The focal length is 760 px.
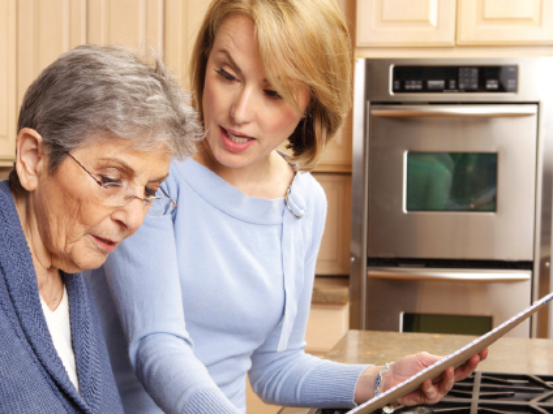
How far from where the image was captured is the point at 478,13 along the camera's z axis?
2.88 m

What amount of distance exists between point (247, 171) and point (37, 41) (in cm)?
234

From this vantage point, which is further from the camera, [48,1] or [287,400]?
[48,1]

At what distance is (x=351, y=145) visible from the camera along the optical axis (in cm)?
322

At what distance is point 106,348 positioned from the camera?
1068 mm

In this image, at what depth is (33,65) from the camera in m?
3.24

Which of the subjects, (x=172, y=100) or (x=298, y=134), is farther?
(x=298, y=134)

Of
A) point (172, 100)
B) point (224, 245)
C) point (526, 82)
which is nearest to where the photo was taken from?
point (172, 100)

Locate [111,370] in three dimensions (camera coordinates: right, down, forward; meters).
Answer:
(-0.23, 0.23, 1.06)

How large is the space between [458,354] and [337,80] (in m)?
0.46

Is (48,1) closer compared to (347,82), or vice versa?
(347,82)

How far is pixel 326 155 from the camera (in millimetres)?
3189

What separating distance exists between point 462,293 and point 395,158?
569 millimetres

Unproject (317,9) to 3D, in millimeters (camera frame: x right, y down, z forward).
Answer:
(57, -277, 1071)

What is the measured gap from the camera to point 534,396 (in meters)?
1.31

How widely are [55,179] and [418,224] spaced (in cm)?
219

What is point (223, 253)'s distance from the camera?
1144mm

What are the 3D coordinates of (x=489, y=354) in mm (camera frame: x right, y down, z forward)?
(462, 321, 1664)

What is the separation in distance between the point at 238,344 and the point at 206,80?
1.33 ft

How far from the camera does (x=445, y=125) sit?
287 centimetres

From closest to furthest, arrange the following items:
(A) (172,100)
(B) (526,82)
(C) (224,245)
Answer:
(A) (172,100) < (C) (224,245) < (B) (526,82)

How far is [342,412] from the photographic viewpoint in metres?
1.22

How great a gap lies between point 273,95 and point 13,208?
402 millimetres
